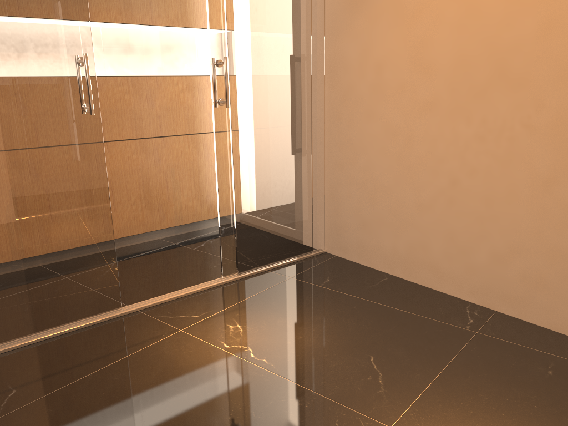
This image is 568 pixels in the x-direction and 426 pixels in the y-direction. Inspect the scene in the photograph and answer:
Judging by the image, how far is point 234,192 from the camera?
3404 mm

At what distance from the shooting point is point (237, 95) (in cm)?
327

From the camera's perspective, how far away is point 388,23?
3224 millimetres

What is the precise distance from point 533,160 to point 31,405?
276cm

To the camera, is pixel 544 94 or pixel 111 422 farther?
pixel 544 94

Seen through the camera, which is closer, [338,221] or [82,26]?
[82,26]

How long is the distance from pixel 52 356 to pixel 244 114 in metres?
1.87

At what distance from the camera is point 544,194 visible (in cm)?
265

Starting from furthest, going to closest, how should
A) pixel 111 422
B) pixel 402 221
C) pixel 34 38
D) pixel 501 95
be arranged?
pixel 402 221, pixel 501 95, pixel 34 38, pixel 111 422

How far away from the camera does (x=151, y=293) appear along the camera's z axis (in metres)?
3.34

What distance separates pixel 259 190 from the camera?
11.6 ft

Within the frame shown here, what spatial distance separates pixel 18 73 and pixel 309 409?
2141 millimetres

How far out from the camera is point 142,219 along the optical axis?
4.34 meters

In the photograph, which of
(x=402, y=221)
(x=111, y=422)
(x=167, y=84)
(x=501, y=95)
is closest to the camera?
(x=111, y=422)

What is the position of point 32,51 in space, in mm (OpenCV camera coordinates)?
(-1272, -818, 2488)

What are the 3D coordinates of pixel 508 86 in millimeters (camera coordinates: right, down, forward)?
(1229, -694, 2694)

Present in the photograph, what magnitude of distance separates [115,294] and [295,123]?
5.67ft

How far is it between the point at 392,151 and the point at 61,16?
2.16 m

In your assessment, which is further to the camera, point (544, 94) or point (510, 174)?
point (510, 174)

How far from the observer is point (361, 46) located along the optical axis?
3.43m

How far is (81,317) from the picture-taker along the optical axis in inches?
114

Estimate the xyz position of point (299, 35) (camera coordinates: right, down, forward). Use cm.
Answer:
(11, -127, 351)

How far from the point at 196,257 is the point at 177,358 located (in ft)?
5.13
